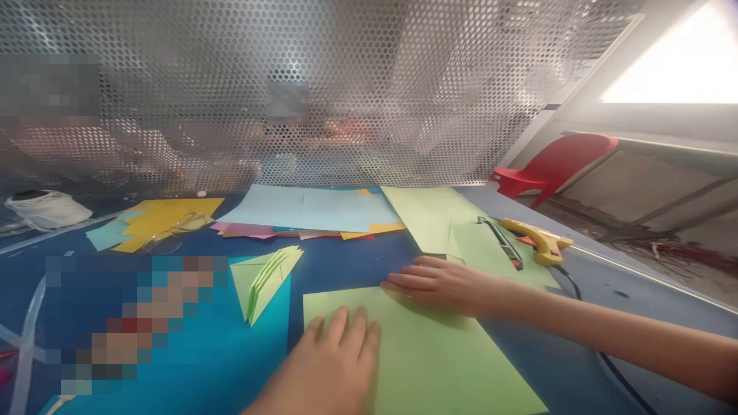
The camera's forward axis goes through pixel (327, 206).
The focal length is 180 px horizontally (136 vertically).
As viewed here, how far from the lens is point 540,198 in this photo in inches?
65.78

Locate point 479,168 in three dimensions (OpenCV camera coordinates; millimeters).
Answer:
(461, -154, 549)

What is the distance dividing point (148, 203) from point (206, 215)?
19.5cm

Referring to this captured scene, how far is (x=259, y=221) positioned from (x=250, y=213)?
5.5cm

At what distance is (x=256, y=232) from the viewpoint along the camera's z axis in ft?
1.189

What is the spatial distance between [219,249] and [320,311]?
8.52 inches

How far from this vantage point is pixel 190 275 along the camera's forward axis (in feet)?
0.949

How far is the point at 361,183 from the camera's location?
551 mm

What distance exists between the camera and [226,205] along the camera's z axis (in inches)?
18.27

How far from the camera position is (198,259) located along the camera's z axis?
0.958 feet

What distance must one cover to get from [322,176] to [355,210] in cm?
22.2

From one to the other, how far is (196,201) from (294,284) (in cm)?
40.5

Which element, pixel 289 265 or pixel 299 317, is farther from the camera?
pixel 289 265

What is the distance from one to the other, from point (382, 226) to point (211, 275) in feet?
1.053

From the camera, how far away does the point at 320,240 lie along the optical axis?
347 millimetres

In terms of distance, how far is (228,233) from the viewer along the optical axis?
36.3cm

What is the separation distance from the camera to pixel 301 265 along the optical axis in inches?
11.80

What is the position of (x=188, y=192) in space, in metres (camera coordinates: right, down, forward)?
(-0.393, -0.055, 0.512)

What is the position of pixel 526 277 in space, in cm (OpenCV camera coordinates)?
(29.6, 13.9, 27.0)
